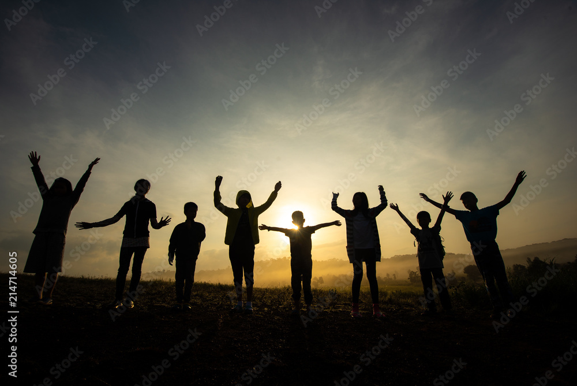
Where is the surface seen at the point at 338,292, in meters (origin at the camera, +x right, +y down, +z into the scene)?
(1.81, 3.57, 9.48)

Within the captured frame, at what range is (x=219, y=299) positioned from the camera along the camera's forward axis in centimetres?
753

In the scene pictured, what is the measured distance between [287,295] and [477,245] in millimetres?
5558

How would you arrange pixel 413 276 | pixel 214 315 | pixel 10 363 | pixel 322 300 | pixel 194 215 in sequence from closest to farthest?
1. pixel 10 363
2. pixel 214 315
3. pixel 194 215
4. pixel 322 300
5. pixel 413 276

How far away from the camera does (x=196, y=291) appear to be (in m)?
8.83

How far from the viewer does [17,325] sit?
371cm

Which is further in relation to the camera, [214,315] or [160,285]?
[160,285]

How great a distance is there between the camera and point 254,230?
5934 mm

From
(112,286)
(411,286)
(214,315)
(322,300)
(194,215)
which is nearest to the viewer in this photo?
(214,315)

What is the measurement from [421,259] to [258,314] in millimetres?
4012

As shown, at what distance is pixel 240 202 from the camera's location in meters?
6.04

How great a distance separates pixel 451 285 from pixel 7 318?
9.51 metres

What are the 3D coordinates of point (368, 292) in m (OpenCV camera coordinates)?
(2.98, 3.69, 9.80)

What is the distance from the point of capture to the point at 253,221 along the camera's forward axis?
5969 millimetres

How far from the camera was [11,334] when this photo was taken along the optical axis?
3361 mm

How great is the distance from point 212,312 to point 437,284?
4993mm

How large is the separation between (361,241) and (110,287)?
8509 millimetres

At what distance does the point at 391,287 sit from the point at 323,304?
862cm

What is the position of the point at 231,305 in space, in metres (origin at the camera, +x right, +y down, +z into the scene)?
(-1.41, 2.79, 6.57)

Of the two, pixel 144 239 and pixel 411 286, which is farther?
pixel 411 286

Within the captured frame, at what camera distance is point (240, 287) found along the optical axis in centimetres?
572

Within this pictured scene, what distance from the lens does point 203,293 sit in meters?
8.38

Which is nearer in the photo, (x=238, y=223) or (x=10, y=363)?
(x=10, y=363)
